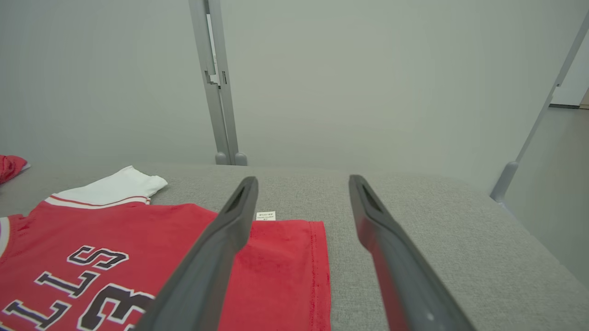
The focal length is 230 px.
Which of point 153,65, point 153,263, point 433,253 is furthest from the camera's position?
point 153,65

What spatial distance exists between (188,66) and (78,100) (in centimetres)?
40.3

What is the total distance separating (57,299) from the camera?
8.01 inches

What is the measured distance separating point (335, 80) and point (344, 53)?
0.075 m

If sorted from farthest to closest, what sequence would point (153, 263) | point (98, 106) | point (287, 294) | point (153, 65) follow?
point (98, 106) > point (153, 65) > point (153, 263) > point (287, 294)

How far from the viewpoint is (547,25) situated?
1.817ft

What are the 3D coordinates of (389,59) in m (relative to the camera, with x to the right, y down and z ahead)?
(0.258, -0.289, 0.618)

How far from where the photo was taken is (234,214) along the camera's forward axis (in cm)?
8.3

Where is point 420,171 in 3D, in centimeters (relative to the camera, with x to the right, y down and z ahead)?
(43.0, 2.1, 78.1)

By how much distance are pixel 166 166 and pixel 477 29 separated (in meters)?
0.816

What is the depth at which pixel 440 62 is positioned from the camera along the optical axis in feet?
2.017

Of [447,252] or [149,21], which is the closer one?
[447,252]

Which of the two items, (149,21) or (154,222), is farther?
(149,21)

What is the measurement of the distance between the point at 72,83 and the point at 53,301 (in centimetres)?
77.0

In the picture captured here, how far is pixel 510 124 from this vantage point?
2.260 feet

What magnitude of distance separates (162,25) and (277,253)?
0.680 m

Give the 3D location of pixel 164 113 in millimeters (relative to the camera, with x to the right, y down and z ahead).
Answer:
(-415, -163, 720)

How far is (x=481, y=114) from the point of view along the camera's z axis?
2.224 feet

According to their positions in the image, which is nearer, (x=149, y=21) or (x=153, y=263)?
(x=153, y=263)

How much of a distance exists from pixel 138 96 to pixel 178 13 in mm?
282

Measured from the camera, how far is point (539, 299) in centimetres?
22.1

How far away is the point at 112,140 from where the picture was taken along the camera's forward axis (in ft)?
2.534

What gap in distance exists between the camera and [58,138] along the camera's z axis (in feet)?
2.538
